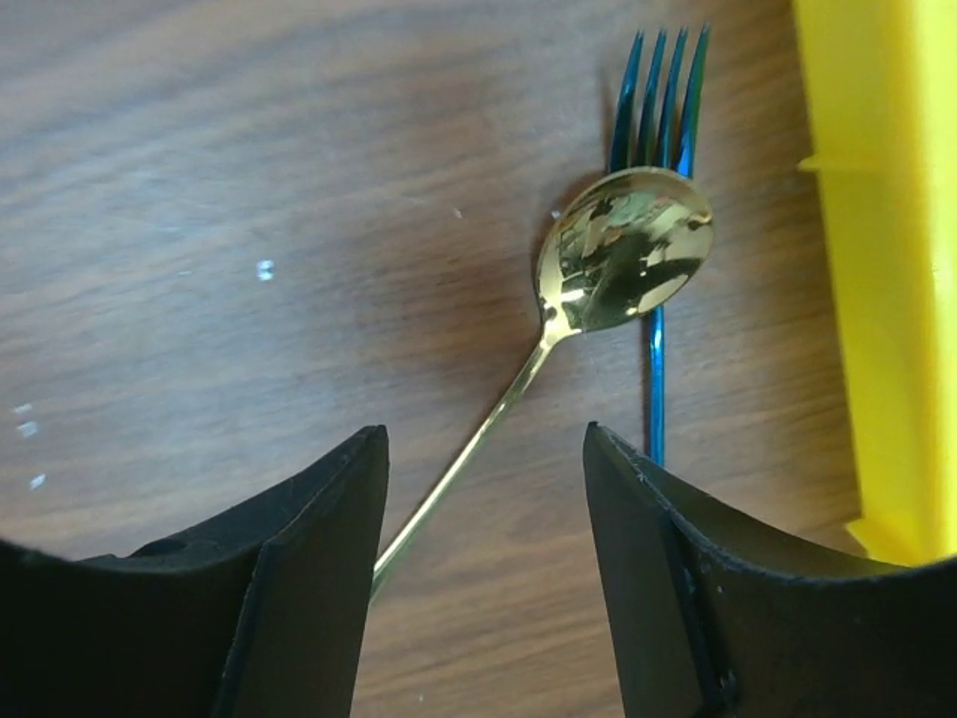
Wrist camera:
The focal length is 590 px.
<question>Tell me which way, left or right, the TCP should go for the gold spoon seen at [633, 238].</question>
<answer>Pretty sure it's right.</answer>
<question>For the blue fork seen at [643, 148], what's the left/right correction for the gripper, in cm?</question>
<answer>From here, 4.3 cm right.</answer>
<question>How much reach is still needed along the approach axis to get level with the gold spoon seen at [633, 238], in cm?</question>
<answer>Roughly 3.4 cm.</answer>
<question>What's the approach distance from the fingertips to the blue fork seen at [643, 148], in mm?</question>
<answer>Still 65 mm.</answer>
